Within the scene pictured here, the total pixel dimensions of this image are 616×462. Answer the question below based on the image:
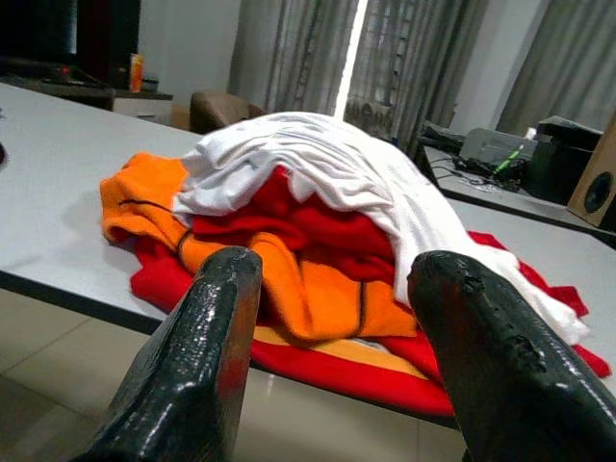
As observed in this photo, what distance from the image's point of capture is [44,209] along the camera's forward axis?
0.39 m

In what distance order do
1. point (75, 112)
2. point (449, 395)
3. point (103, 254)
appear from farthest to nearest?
point (75, 112) > point (103, 254) > point (449, 395)

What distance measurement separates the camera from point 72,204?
1.339 ft

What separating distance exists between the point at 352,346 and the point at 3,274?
0.25 metres

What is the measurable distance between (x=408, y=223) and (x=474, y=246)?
8.8 centimetres

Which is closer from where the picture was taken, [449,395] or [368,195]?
[449,395]

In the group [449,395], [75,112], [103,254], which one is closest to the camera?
[449,395]

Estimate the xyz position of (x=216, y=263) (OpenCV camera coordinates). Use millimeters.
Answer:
(-20, 8, 83)

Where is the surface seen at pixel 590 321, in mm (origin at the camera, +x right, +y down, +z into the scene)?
(311, 105, 428)

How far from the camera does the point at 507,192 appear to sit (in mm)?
1282

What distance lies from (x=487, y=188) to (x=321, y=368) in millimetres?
1180

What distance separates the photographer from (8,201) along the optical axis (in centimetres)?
38.3

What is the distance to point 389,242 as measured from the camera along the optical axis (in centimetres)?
31.8

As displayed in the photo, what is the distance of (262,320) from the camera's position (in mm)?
263

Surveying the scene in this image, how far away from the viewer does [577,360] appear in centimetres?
6.1

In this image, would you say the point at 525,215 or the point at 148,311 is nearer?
the point at 148,311

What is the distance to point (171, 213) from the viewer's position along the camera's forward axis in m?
0.34

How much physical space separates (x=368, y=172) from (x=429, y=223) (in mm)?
70

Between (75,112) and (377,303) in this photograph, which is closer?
(377,303)

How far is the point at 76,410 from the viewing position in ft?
3.18

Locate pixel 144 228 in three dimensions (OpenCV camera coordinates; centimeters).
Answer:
(-13.4, 0.1, 31.9)

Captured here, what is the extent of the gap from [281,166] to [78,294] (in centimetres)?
17.0

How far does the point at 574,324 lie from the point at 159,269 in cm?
35.9
